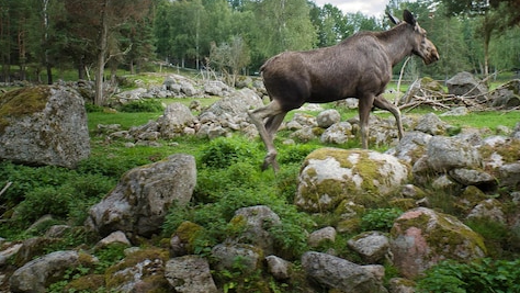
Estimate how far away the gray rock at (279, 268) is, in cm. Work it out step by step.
Endpoints: (266, 268), (291, 268)
True size ≈ 24.7 cm
Size in the image = 291 − 266 = 25 px
Focal length ≈ 400 px
Depth = focal length × true size / size in the image = 400 × 24.7 / 25 = 395.2 cm
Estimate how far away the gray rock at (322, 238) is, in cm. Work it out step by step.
Endpoints: (307, 242), (336, 232)
True size ≈ 35.2 cm
Size in the image = √((336 − 307)² + (242 − 232)²) = 31 px
Depth = focal length × true size / size in the image = 400 × 35.2 / 31 = 454.2 cm
